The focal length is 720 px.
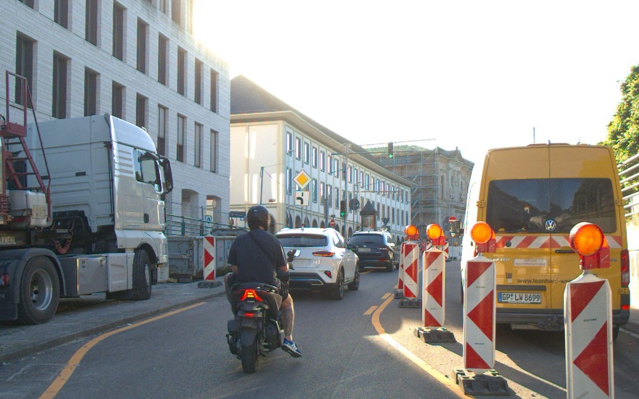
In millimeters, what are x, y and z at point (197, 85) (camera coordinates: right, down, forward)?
(-7487, -6665, 43906)

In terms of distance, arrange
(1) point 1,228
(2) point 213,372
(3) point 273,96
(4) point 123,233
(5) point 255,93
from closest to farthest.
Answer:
(2) point 213,372 → (1) point 1,228 → (4) point 123,233 → (5) point 255,93 → (3) point 273,96

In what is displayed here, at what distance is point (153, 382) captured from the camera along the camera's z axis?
22.2 ft

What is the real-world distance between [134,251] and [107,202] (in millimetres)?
1015

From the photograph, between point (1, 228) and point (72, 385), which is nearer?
point (72, 385)

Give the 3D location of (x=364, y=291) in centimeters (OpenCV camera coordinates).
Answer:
(109, 211, 1714)

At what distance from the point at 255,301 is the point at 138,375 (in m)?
1.37

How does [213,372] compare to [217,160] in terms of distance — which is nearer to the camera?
[213,372]

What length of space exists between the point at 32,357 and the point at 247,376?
2.82 meters

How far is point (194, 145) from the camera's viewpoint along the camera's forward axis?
42616 millimetres

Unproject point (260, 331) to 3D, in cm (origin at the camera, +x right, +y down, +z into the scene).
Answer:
(-60, 128, 724)

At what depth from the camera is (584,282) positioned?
4.46 meters

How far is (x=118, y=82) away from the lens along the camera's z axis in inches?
1333

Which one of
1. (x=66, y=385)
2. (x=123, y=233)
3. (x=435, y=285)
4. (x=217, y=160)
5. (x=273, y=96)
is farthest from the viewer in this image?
(x=273, y=96)

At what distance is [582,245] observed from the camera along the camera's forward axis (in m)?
8.85

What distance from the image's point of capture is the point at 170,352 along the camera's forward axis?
8.54 m

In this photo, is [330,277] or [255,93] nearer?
[330,277]

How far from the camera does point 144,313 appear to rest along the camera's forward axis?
11.6 metres

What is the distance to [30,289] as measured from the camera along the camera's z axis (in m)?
10.1

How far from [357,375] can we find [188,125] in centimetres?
3576

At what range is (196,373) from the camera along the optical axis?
7.42m

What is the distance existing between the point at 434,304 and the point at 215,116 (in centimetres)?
3716

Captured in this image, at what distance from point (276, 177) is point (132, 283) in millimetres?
46443
